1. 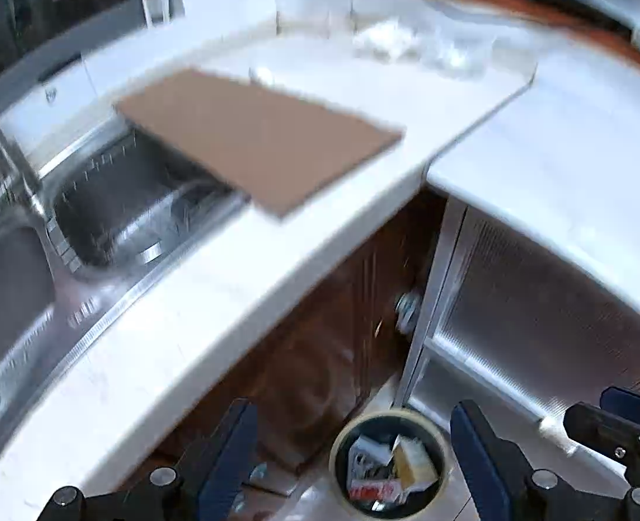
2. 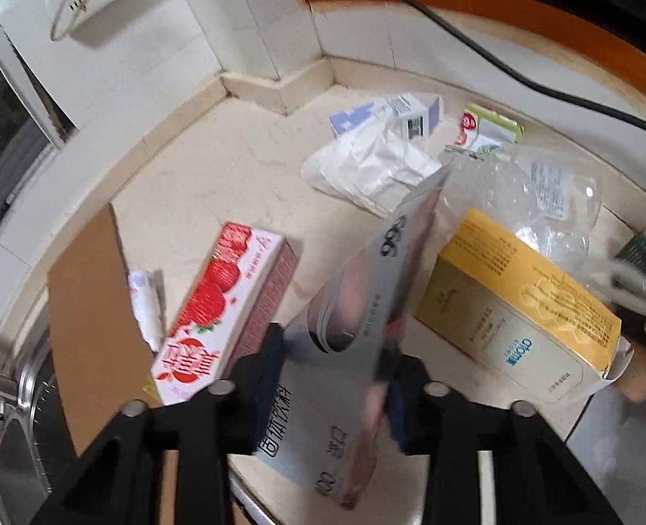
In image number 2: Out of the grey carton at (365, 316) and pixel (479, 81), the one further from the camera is pixel (479, 81).
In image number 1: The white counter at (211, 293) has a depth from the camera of 25 cm.
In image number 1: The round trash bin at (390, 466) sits 67 cm from the camera.
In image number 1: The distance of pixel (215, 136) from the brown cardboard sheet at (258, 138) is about 6 cm.
